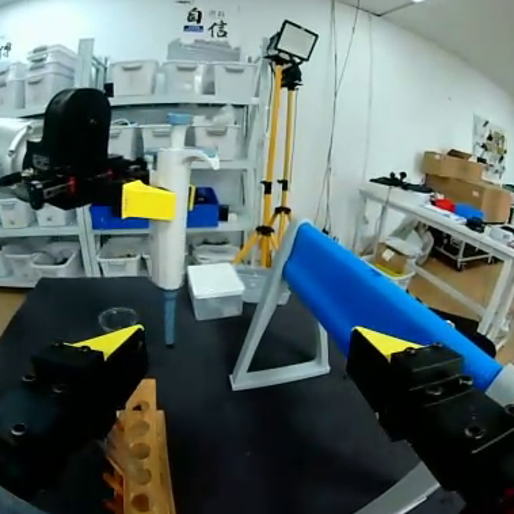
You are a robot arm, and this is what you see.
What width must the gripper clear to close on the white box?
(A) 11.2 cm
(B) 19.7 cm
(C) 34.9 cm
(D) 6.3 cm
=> A
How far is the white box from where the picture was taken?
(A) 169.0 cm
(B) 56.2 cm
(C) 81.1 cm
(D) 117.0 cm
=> B
